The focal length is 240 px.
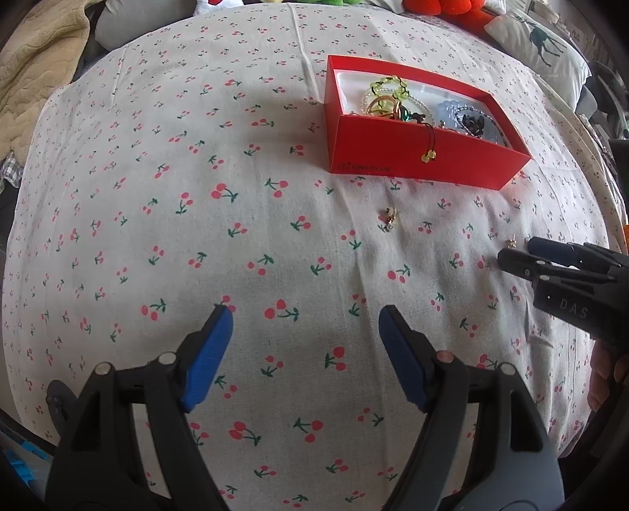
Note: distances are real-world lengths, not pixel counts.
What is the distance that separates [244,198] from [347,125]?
8.0cm

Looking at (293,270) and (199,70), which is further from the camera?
(199,70)

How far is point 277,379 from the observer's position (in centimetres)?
11.6

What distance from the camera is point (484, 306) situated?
0.433 ft

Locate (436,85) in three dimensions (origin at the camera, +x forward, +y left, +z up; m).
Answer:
(0.168, -0.126, 0.155)

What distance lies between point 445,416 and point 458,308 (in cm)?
11.0

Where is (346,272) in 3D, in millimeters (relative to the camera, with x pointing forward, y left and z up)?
(141, -25, -15)

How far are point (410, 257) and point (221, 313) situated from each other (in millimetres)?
119

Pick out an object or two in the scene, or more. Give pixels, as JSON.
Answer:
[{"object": "red box", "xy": [425, 165]}, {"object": "beige blanket", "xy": [35, 74]}]

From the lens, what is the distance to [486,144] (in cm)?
12.7

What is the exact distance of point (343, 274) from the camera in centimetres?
14.0

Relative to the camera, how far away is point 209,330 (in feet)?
0.293

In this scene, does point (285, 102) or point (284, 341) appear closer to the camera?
point (284, 341)

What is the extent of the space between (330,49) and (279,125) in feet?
0.615

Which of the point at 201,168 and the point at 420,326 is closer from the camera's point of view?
the point at 420,326

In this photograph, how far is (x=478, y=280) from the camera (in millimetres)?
141

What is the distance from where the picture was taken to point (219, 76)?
0.697 ft

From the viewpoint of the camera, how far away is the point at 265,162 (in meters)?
0.166
